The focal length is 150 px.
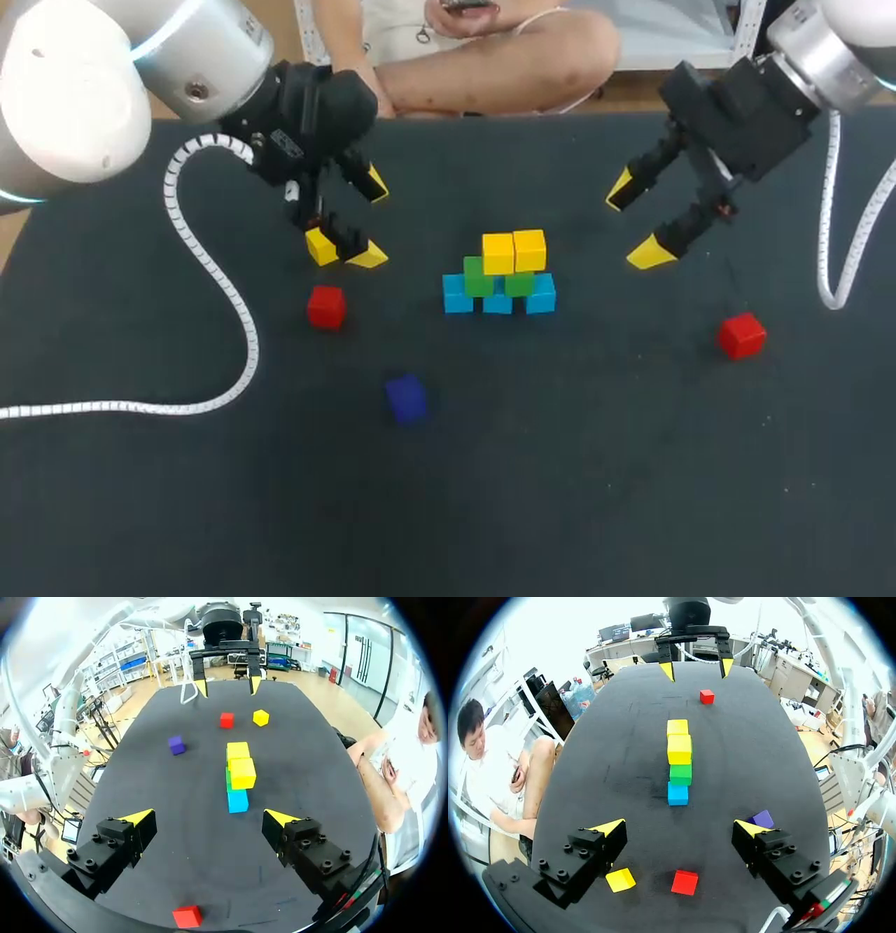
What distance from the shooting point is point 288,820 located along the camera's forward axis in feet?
0.25

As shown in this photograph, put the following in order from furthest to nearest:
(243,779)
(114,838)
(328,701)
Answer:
(328,701)
(243,779)
(114,838)

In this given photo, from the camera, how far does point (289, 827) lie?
63 mm

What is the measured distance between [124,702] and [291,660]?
4.61 m

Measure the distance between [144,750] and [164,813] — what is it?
19.1 cm

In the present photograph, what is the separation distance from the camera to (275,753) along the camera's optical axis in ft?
1.02

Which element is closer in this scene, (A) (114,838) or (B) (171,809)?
(A) (114,838)

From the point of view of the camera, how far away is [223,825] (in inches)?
8.76

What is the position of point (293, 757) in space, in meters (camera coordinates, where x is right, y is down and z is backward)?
(0.178, -0.006, -0.300)

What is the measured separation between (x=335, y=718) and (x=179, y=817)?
2564 millimetres

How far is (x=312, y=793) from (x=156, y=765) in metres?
0.34

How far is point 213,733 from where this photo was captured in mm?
374

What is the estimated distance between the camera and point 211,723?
404 millimetres

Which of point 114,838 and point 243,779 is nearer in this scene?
point 114,838

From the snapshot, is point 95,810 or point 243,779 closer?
point 243,779

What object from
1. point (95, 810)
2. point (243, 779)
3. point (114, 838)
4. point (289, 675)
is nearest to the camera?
point (114, 838)

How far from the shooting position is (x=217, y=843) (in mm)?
203

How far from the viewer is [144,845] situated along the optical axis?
7.8 cm

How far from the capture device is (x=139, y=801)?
26.2 cm

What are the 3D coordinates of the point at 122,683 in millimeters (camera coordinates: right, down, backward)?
(-2683, -2226, -3276)

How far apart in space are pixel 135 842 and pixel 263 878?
19.4 cm

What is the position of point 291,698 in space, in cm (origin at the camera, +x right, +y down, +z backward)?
(29.6, -23.9, -48.3)

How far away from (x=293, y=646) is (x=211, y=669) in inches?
98.82
